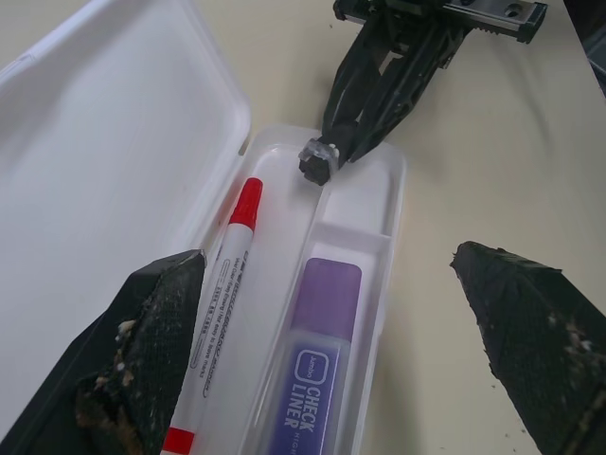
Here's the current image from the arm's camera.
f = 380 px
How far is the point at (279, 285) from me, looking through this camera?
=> around 18 cm
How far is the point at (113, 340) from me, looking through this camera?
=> around 6 cm
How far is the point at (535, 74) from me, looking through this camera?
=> around 27 cm
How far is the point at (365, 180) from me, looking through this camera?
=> around 21 cm
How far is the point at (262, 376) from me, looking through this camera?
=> around 15 cm
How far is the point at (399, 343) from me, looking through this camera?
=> around 17 cm
